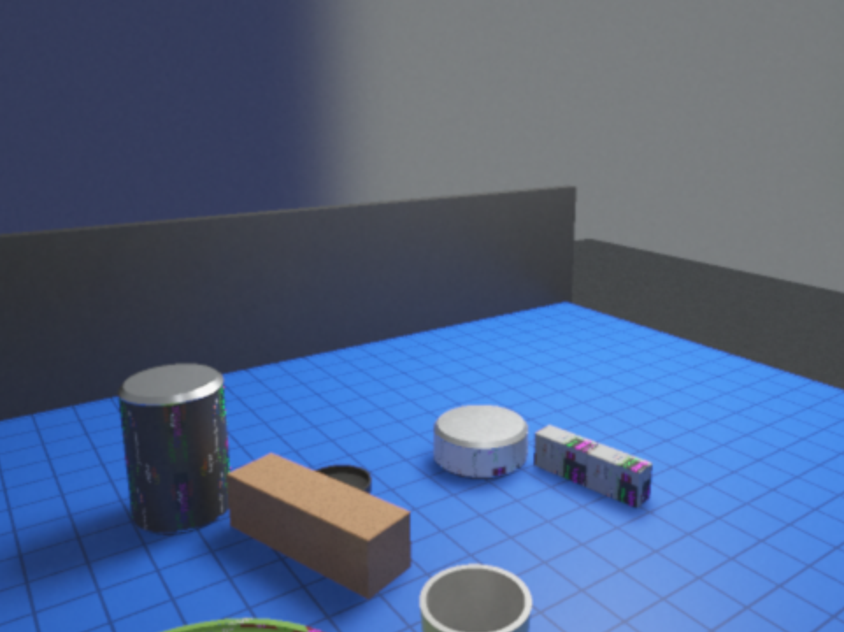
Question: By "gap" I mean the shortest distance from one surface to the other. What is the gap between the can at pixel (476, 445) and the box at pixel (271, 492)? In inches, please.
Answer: 5

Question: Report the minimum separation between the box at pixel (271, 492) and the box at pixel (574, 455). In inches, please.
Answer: 7

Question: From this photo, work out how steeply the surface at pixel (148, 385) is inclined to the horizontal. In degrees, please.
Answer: 0

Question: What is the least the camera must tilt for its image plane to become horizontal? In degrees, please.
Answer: 73

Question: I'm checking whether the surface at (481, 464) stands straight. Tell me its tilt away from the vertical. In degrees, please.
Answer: 0

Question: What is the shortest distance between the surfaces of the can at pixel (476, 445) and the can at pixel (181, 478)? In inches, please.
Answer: 7

